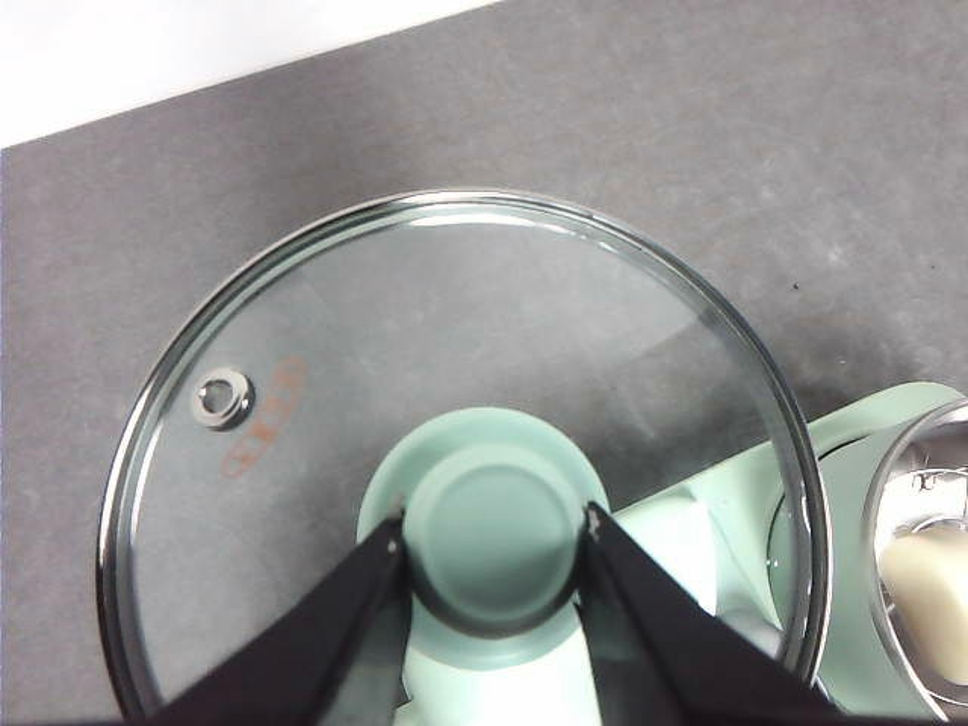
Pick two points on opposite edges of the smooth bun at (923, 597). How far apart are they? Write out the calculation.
Actual span ≈ 5.7 cm
Opposite edges: (923, 531), (923, 663)
Span in pixels = 663 - 531 = 132 px
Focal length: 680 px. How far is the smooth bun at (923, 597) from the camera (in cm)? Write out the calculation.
Depth = focal length · actual span / span in pixels = 680 · 5.7 / 132 = 29.4 cm
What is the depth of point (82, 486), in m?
0.398
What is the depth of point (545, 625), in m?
0.111
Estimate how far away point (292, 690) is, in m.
0.072
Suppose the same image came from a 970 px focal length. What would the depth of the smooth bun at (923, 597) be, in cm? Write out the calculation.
Depth = focal length · actual span / span in pixels = 970 · 5.7 / 132 = 41.9 cm
